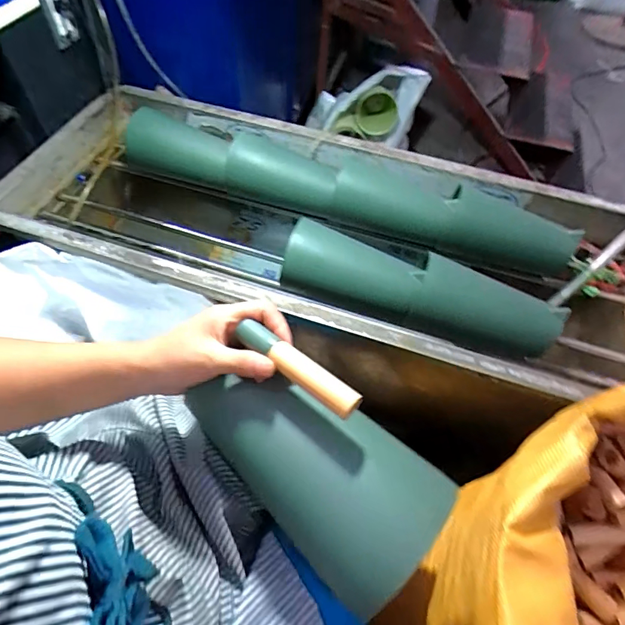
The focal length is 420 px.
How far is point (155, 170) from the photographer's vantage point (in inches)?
39.28

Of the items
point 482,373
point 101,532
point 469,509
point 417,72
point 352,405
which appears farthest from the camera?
point 417,72

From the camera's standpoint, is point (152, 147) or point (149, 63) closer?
point (152, 147)

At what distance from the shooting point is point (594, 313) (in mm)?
971

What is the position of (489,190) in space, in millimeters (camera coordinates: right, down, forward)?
(377, -261, 901)

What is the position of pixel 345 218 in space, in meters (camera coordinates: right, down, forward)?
(0.071, -0.206, 0.922)

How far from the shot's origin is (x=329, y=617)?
0.38 meters

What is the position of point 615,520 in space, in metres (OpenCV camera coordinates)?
(0.332, 0.228, 0.462)

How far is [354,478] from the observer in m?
0.33

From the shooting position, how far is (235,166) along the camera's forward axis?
3.038 ft

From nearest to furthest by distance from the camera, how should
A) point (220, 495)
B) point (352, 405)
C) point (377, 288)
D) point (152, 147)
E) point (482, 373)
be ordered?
point (352, 405), point (220, 495), point (482, 373), point (377, 288), point (152, 147)

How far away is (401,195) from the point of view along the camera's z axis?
2.996ft

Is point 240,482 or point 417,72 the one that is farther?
point 417,72

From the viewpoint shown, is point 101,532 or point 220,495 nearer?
point 101,532

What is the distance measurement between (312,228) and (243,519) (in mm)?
505

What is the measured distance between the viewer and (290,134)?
979mm

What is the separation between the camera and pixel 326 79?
1824 mm

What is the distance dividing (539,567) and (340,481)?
0.21 metres

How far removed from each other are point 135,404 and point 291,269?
362mm

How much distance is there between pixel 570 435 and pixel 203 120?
988mm

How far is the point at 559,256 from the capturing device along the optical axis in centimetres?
81.6

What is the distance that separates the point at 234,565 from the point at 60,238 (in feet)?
2.15

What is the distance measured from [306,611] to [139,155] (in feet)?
3.18
